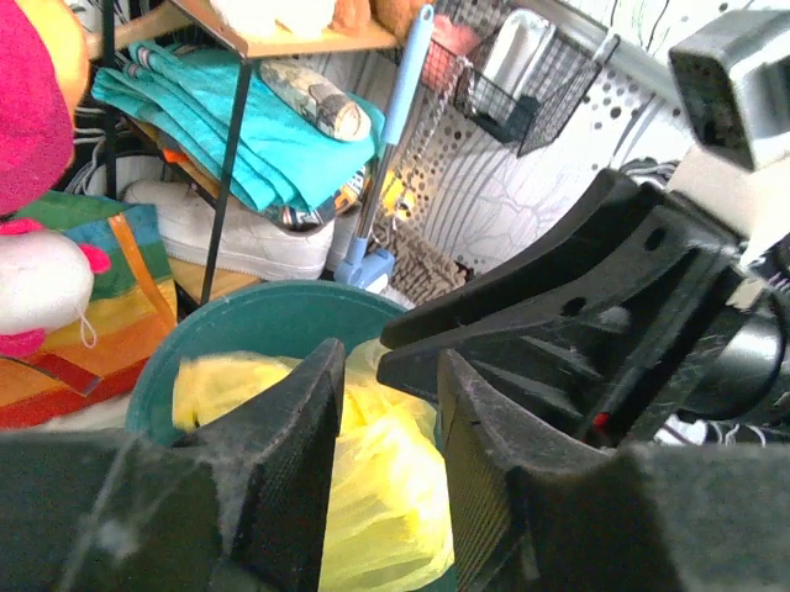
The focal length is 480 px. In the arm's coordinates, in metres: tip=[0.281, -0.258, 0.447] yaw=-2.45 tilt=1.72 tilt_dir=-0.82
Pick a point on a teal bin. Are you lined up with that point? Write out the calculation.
Teal bin: pixel (278, 317)
Spot straight below the gripper: (273, 540)
Error right in the picture ~ -0.027 m
Error up in the picture ~ 0.173 m
Picture right, in the arm's axes = (cos(yaw), sin(yaw)) = (cos(-2.45), sin(-2.45)) = (-0.770, -0.638)
Picture up, in the arm's axes = (-sin(yaw), cos(yaw)) = (0.638, -0.770)
Move = error right * picture right + error up * picture up = -0.027 * (-0.770, -0.638) + 0.173 * (0.638, -0.770) = (0.131, -0.116) m
New position = tip + move = (0.281, -0.258) + (0.131, -0.116) = (0.412, -0.374) m
Length of the move = sqrt(0.131**2 + (-0.116)**2) = 0.175 m
Lined up (within 0.02 m)? 0.175 >= 0.02, so no
